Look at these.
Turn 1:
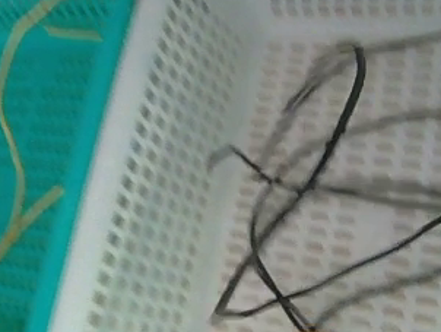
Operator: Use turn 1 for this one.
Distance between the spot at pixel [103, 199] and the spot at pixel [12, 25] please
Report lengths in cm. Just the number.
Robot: 24.6
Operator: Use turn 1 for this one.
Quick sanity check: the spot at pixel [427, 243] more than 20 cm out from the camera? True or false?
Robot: True.
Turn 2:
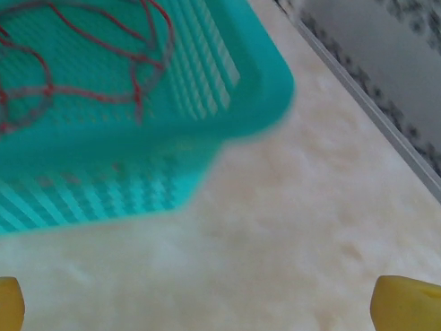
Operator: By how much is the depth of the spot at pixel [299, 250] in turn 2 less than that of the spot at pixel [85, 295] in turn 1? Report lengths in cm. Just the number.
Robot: 7.4
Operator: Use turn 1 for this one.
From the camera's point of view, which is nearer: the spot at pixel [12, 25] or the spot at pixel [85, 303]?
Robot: spot at pixel [85, 303]
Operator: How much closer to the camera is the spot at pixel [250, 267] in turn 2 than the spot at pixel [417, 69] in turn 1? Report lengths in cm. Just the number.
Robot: 16.7
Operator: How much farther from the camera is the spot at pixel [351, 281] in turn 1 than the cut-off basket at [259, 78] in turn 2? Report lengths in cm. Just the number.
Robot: 19.6
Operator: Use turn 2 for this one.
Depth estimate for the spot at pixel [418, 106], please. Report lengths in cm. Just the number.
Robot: 34.0
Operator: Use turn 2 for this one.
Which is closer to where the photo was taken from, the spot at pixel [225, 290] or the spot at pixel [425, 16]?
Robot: spot at pixel [225, 290]
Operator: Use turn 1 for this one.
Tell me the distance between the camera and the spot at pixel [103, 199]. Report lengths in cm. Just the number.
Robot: 29.9
